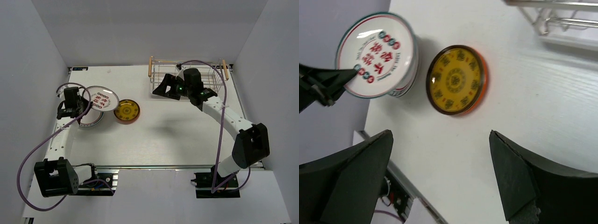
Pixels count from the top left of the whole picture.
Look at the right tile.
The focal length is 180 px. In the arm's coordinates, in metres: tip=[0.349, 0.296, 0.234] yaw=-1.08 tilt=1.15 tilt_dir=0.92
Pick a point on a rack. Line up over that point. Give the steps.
Rack: pixel (561, 19)
Spot straight below the gripper: (531, 133)
Gap right in the image ≈ 0.058 m
Gap up in the image ≈ 0.161 m
Image right, in the arm's axes = (cos(yaw), sin(yaw)) = (cos(-1.08), sin(-1.08)) = (0.471, -0.882)
Image up, in the arm's axes = (-sin(yaw), cos(yaw)) = (0.882, 0.471)
Move = gap right × image right + gap up × image up = 0.058 × (0.471, -0.882) + 0.161 × (0.882, 0.471) = (0.169, 0.025) m
Goal = tip + move = (0.349, 0.296) + (0.169, 0.025) = (0.518, 0.321) m
Length of the move = √(0.169² + 0.025²) = 0.171 m
Lined up before moving (within 0.02 m)? 0.171 ≥ 0.02, so no
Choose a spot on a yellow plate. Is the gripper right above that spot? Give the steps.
Yellow plate: pixel (456, 79)
Spot straight below the gripper: (531, 133)
Gap right in the image ≈ -0.148 m
Gap up in the image ≈ 0.115 m
Image right, in the arm's axes = (cos(yaw), sin(yaw)) = (cos(-1.08), sin(-1.08)) = (0.471, -0.882)
Image up, in the arm's axes = (-sin(yaw), cos(yaw)) = (0.882, 0.471)
Move = gap right × image right + gap up × image up = -0.148 × (0.471, -0.882) + 0.115 × (0.882, 0.471) = (0.032, 0.185) m
Goal = tip + move = (0.349, 0.296) + (0.032, 0.185) = (0.381, 0.481) m
Length of the move = √(0.032² + 0.185²) = 0.188 m
Lined up (within 0.02 m)? 0.188 ≥ 0.02, so no
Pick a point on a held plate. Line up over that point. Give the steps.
Held plate: pixel (375, 53)
Spot straight below the gripper: (531, 133)
Gap right in the image ≈ -0.281 m
Gap up in the image ≈ 0.175 m
Image right, in the arm's axes = (cos(yaw), sin(yaw)) = (cos(-1.08), sin(-1.08)) = (0.471, -0.882)
Image up, in the arm's axes = (-sin(yaw), cos(yaw)) = (0.882, 0.471)
Move = gap right × image right + gap up × image up = -0.281 × (0.471, -0.882) + 0.175 × (0.882, 0.471) = (0.022, 0.330) m
Goal = tip + move = (0.349, 0.296) + (0.022, 0.330) = (0.371, 0.626) m
Length of the move = √(0.022² + 0.330²) = 0.331 m
Lined up before moving (within 0.02 m)? 0.331 ≥ 0.02, so no
